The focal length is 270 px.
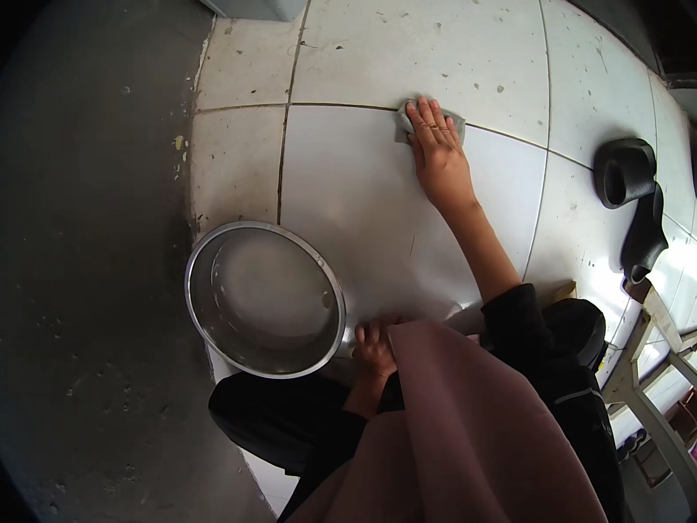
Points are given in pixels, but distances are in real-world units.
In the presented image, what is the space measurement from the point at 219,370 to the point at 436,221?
1.661ft

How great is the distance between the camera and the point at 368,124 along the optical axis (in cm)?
32.8

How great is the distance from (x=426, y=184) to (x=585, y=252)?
0.352 meters

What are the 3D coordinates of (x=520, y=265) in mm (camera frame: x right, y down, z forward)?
(279, 6, 372)

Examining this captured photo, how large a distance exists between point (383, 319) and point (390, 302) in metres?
0.029

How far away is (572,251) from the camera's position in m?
0.355

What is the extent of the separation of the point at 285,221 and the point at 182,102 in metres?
0.256

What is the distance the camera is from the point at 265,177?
357 mm

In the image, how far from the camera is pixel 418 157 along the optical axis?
1.041 ft

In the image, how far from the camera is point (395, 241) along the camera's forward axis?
14.68 inches

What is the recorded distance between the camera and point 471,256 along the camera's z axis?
1.000 feet

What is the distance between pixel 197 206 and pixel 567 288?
65.4cm

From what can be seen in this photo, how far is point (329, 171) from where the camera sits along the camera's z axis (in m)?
0.351

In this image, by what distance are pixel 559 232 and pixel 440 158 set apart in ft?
0.869

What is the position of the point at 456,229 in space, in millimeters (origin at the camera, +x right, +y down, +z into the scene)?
(132, -40, 308)

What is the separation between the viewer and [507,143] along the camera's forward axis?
319mm

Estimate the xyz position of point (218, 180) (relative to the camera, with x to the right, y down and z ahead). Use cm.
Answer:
(-19.8, -12.3, 36.0)

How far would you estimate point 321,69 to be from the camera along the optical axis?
0.303m
